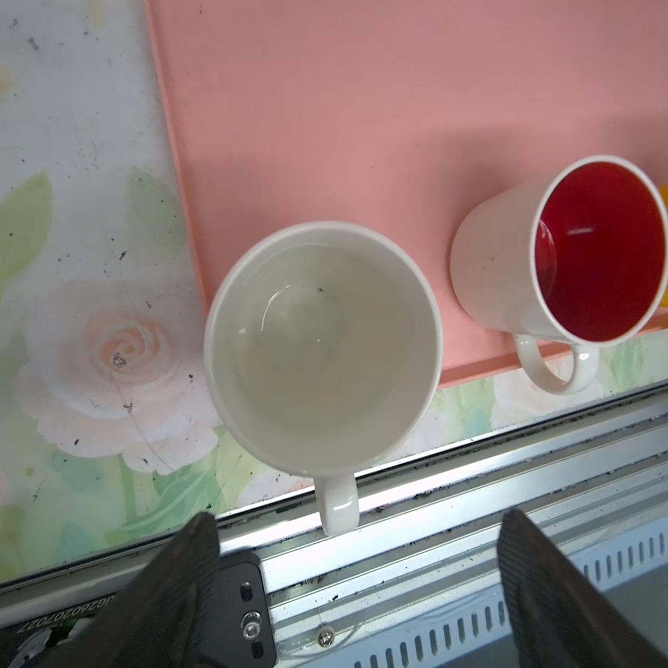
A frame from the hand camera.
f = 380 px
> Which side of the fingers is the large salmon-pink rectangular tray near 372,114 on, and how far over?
right 1.0 cm
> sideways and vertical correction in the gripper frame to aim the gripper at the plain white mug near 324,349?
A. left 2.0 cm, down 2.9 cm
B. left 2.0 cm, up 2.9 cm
A
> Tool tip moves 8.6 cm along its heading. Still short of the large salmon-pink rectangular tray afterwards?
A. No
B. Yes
B
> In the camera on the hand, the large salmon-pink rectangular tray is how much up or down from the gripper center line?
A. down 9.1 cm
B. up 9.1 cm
B
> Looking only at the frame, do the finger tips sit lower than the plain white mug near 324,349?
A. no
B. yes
B
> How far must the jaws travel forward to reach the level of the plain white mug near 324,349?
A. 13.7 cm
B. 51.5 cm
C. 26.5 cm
A
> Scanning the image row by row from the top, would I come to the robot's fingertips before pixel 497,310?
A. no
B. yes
A
